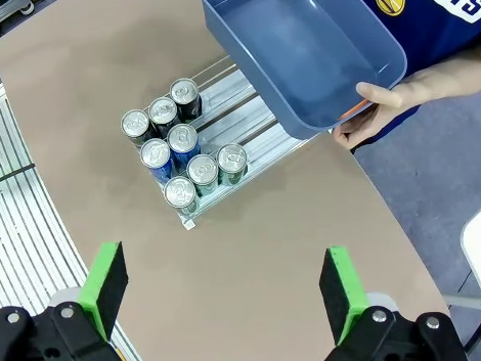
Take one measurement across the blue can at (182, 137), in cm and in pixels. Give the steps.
True size ≈ 6.1 cm
Edges: (178, 125), (189, 159)
Size in pixels = √((189 − 178)² + (159 − 125)²) = 36 px
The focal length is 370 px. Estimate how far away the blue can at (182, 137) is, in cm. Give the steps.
Distance = focal length × true size ÷ size in pixels = 370 × 6.1 ÷ 36 = 62.7 cm
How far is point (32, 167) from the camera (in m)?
0.87
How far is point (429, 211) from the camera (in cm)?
160.4
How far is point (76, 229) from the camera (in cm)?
72.2
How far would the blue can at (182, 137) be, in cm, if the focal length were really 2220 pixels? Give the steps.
Distance = focal length × true size ÷ size in pixels = 2220 × 6.1 ÷ 36 = 376.2 cm
